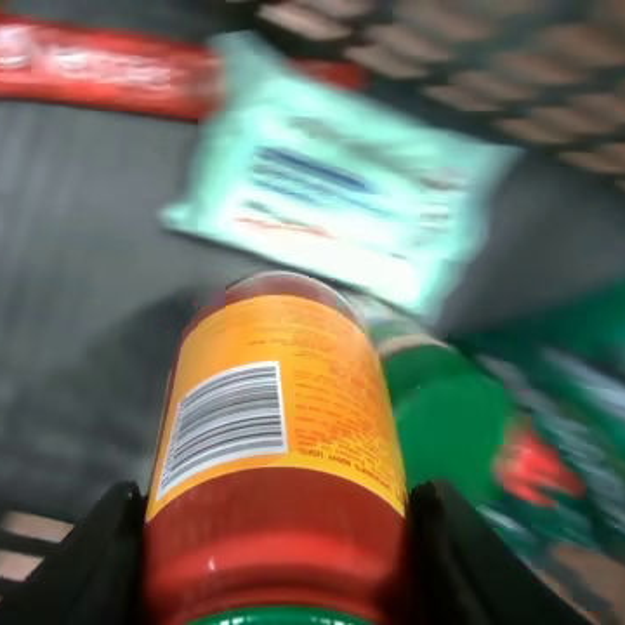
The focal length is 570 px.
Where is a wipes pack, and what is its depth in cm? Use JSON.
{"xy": [337, 188], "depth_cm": 22.4}
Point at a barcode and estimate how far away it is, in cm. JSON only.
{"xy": [230, 422], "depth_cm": 8.7}
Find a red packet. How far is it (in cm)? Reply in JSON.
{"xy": [16, 58], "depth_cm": 20.7}
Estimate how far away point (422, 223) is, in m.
0.24
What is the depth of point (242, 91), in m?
0.21
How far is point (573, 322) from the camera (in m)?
0.21
